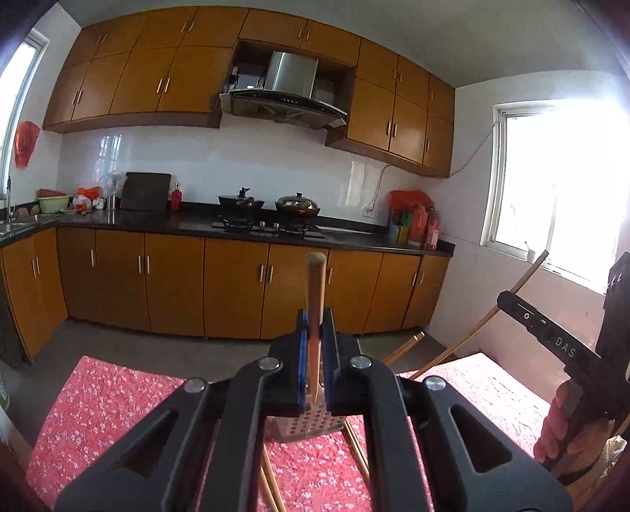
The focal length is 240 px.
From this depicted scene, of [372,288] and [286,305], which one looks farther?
[372,288]

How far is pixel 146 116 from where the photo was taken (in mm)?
1167

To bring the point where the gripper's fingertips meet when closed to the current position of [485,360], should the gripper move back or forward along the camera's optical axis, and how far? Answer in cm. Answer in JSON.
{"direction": "forward", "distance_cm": 52.0}

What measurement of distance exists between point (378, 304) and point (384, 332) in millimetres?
381

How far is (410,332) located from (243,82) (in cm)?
262.4

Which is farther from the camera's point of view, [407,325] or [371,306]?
[407,325]

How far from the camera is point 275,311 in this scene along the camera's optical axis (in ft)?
5.067

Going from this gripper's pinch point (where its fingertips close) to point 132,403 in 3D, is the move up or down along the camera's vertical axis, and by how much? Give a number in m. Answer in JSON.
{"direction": "down", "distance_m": 0.245}

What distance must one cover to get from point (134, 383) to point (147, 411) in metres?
0.083

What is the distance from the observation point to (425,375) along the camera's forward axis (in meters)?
0.573

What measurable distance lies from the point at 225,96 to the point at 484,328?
247.5 centimetres

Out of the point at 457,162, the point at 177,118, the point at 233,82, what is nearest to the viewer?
the point at 177,118

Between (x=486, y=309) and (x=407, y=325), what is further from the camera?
(x=407, y=325)

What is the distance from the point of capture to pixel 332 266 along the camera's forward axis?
1578mm

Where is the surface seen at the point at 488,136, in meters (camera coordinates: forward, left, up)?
(1.469, -1.476, 1.025)

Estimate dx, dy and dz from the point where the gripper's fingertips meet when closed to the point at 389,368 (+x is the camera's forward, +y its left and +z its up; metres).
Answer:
(-0.058, -0.026, -0.003)

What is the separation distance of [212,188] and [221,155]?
0.271m

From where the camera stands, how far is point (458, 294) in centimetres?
180.6

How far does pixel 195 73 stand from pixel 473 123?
7.477 ft

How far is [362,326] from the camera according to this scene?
1817mm

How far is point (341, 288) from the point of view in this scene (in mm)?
1649

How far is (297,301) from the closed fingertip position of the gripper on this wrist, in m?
1.467

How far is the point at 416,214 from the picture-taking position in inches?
77.01

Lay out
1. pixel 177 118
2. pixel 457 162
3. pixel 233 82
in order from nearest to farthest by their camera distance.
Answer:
pixel 177 118 < pixel 233 82 < pixel 457 162

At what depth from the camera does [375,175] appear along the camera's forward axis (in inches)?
83.14

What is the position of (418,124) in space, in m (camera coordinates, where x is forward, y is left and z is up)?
(1.701, -0.891, 1.132)

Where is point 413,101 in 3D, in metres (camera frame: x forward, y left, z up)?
(1.626, -0.848, 1.328)
